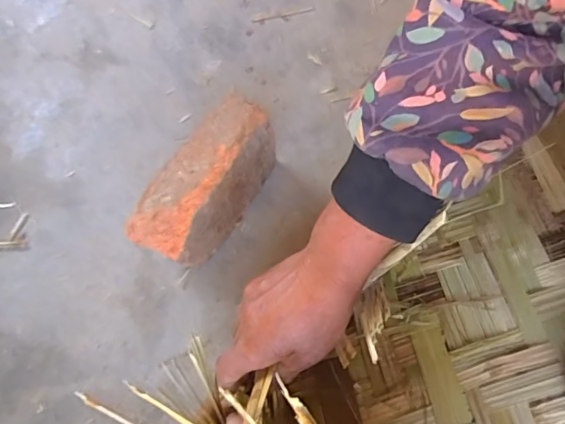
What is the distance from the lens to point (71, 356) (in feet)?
1.58

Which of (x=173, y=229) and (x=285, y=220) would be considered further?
(x=285, y=220)

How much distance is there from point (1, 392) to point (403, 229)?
0.41 m

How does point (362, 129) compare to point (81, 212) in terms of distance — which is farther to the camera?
point (81, 212)

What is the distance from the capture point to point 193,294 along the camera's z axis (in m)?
0.49

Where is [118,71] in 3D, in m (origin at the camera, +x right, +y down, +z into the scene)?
(-0.206, -0.177, 0.622)

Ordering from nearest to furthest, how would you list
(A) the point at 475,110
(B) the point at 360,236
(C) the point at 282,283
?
1. (A) the point at 475,110
2. (B) the point at 360,236
3. (C) the point at 282,283

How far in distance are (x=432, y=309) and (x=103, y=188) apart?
379mm

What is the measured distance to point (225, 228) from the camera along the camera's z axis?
0.50 m

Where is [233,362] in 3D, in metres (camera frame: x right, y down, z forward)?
(-0.035, 0.110, 0.355)

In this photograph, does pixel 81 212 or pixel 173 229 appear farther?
pixel 81 212

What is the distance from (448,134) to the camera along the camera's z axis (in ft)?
0.90

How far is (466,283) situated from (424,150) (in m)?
0.23

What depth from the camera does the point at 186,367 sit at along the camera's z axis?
47.1cm

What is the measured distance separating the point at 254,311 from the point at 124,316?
0.20 meters

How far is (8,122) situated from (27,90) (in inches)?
1.87

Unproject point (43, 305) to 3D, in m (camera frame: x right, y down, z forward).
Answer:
(-0.241, 0.095, 0.507)

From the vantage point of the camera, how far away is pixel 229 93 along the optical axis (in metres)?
0.59

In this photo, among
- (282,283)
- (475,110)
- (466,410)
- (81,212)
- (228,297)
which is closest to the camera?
(475,110)

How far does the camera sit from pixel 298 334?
1.085 ft

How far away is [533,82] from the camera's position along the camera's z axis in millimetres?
269

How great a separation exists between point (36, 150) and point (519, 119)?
21.26 inches

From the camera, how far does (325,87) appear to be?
573 millimetres
